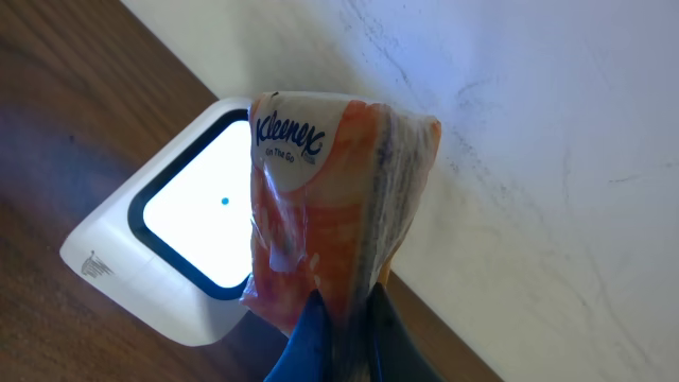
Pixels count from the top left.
Q1. between point (439, 196) and point (470, 312) which is further from camera
A. point (439, 196) B. point (470, 312)
A1. B

Q2. between point (510, 292) and point (627, 233) which is further from camera
A. point (627, 233) B. point (510, 292)
A2. B

Q3. between point (263, 168) and point (377, 334) which is further from camera
A. point (377, 334) B. point (263, 168)
A3. B

Q4. what is distance between point (470, 312) and point (263, 168)
A. 15 cm B. 29 cm
A4. B

Q5. Calculate the distance from point (627, 233) to point (270, 77).
A. 23 cm B. 11 cm C. 49 cm
A5. A

